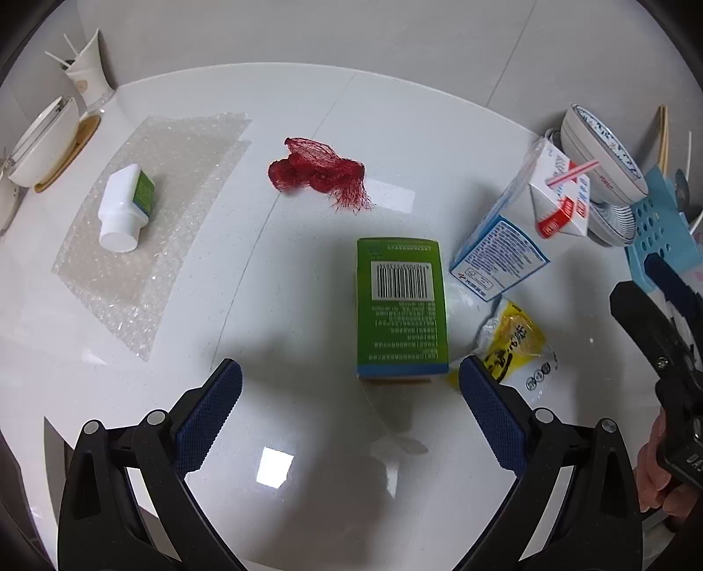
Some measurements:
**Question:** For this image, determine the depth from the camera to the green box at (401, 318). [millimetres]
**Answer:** 132 millimetres.

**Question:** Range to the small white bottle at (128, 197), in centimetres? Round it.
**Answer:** 15 centimetres.

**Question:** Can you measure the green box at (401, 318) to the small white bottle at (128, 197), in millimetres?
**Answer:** 218 millimetres.

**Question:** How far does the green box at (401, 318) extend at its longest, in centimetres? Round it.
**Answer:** 7 centimetres.

